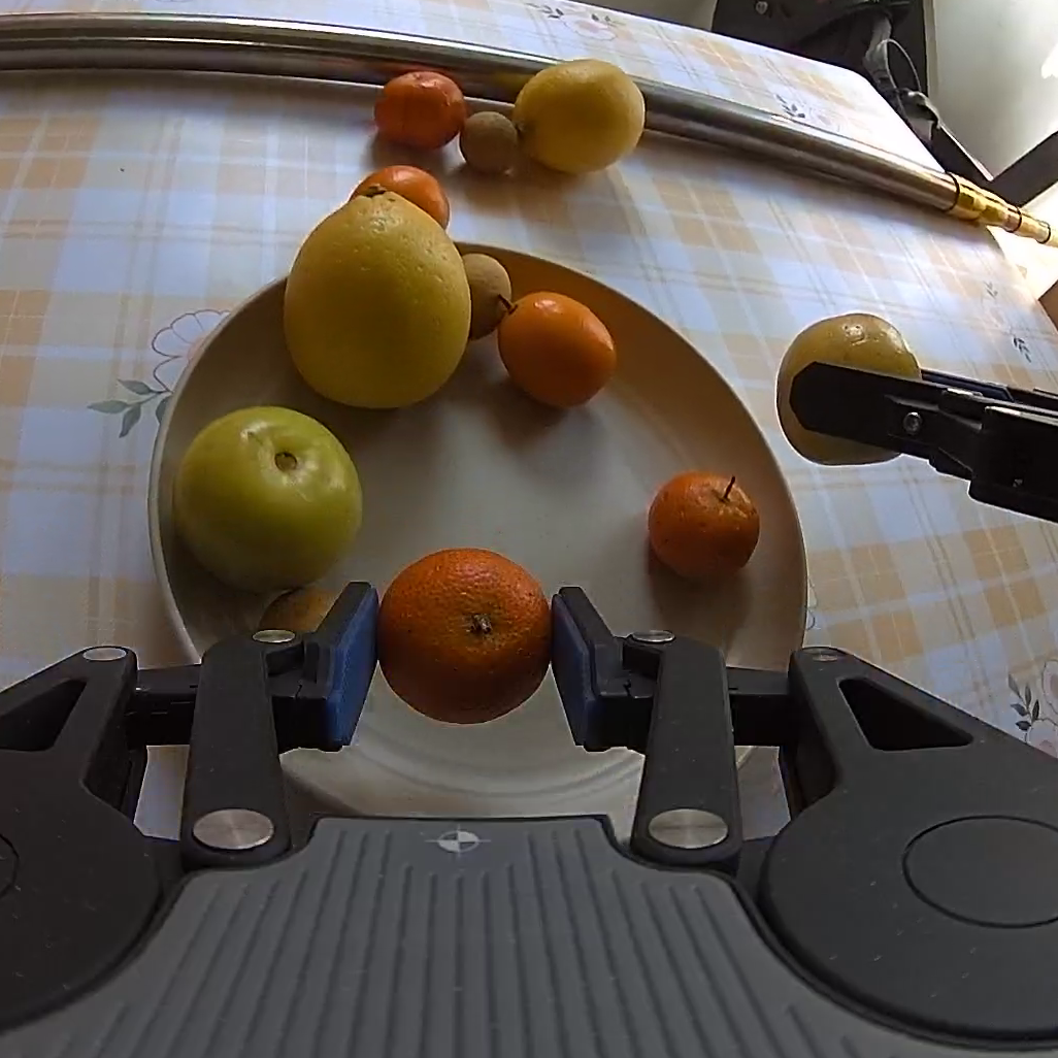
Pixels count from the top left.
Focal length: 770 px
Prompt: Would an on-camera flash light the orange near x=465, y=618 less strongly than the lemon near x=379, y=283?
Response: no

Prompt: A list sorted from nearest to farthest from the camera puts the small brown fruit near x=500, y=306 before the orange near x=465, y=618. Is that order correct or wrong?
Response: wrong

